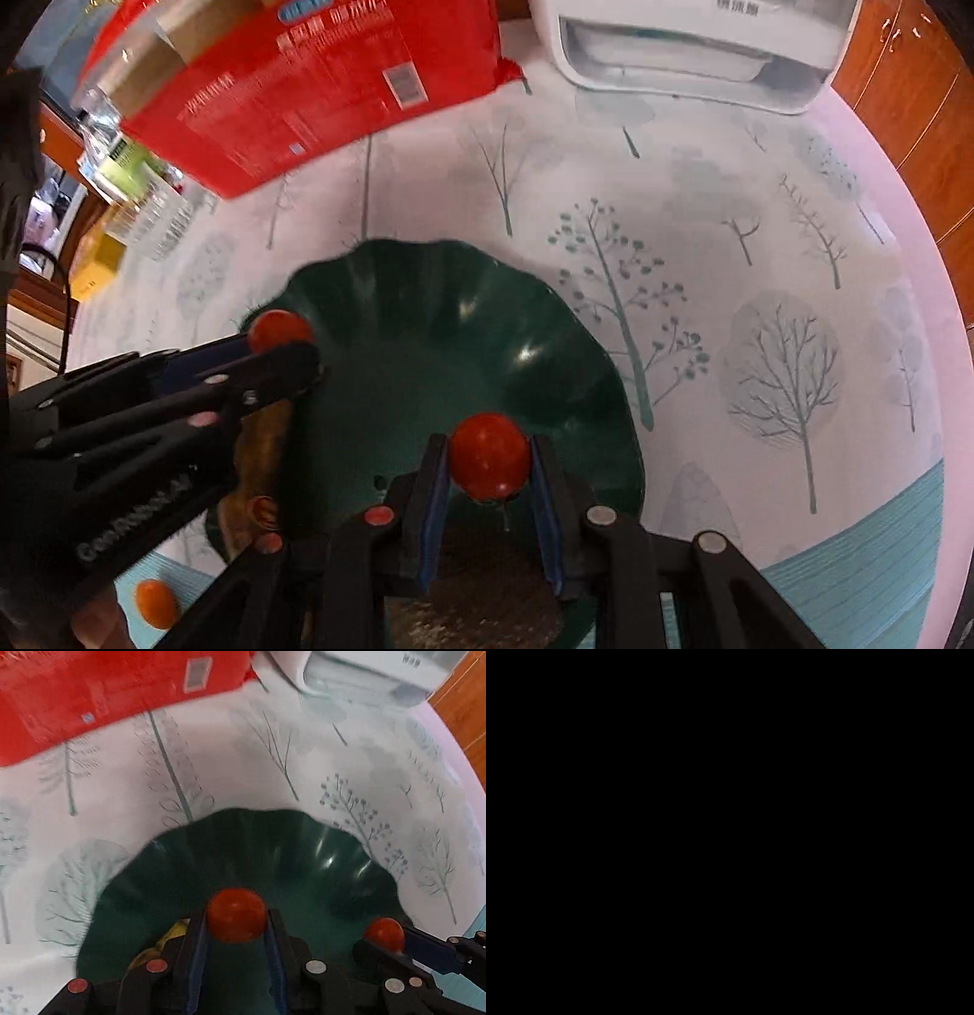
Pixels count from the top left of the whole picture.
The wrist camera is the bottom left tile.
estimated depth of the dark green scalloped plate at [276, 852]: 17.4 centimetres
the small red tomato at [236, 915] measured width: 2.6 centimetres
